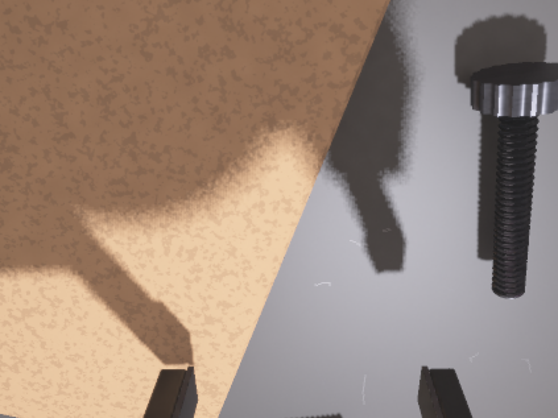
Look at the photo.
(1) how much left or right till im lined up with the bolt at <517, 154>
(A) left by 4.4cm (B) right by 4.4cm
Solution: (B)
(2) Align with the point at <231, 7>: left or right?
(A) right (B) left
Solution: (B)
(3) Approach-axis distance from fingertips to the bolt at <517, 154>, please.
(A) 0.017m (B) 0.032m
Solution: (A)
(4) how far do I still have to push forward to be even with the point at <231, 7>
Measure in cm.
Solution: 0.6cm.
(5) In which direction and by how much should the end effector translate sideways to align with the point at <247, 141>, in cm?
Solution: Left by 1.1cm.
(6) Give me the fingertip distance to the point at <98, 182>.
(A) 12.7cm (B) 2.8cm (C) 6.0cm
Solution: (C)
